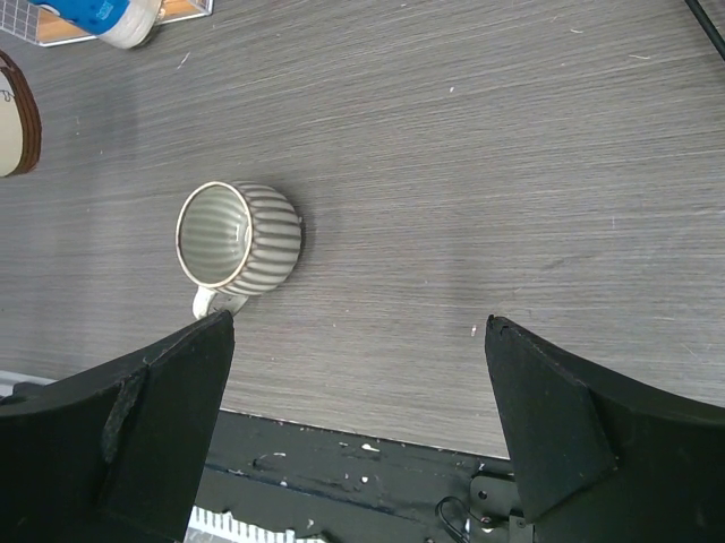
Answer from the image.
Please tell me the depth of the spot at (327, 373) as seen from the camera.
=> 0.394 m
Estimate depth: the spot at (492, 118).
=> 0.340 m
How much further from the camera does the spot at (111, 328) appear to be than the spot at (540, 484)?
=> 0.415 m
